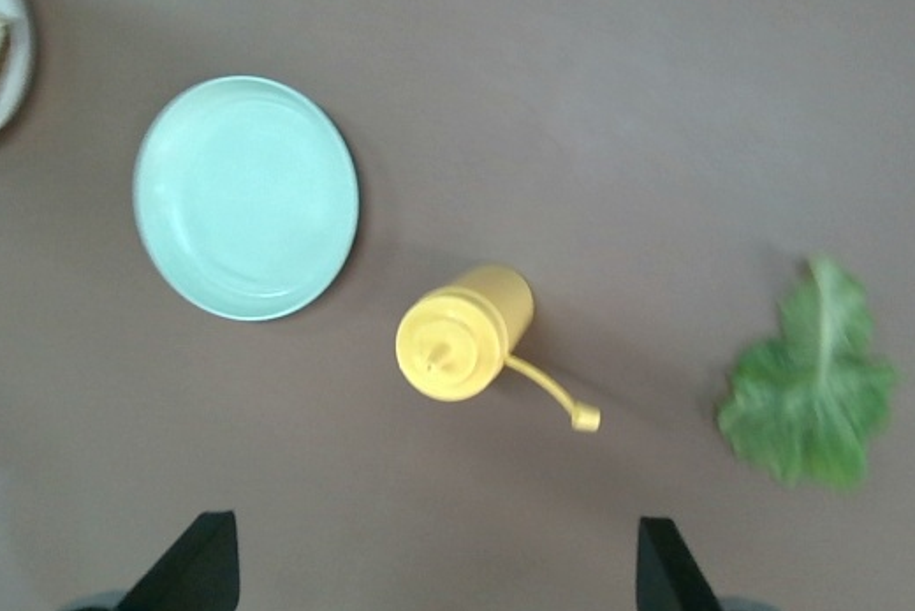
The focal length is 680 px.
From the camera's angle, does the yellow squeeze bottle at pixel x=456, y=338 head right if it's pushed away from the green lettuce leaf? no
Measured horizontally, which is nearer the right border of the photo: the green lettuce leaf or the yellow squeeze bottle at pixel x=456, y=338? the green lettuce leaf
